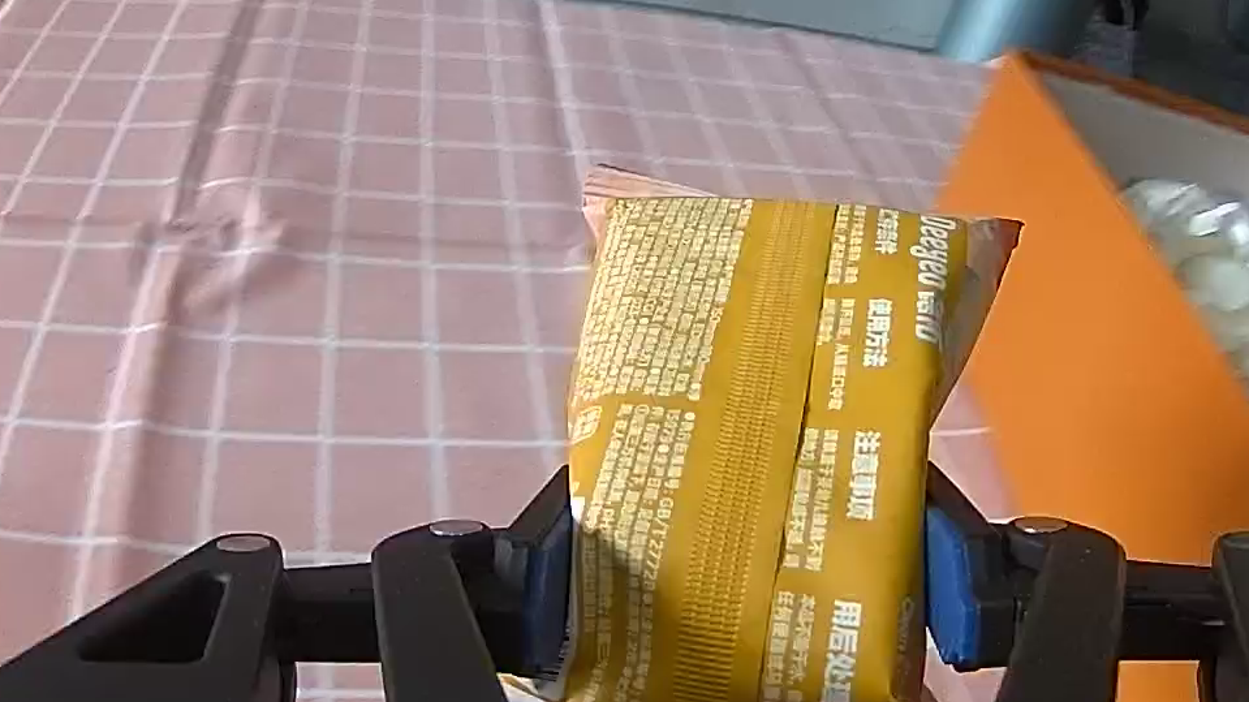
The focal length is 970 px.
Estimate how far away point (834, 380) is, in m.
0.13
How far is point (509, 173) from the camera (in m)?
0.44
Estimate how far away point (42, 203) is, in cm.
32.4
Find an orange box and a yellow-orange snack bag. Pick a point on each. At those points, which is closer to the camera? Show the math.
Orange box: at (1116, 410), depth: about 30.9 cm
Yellow-orange snack bag: at (769, 358), depth: about 12.9 cm
Compare the depths: 12.9 < 30.9
Closer to the camera: yellow-orange snack bag
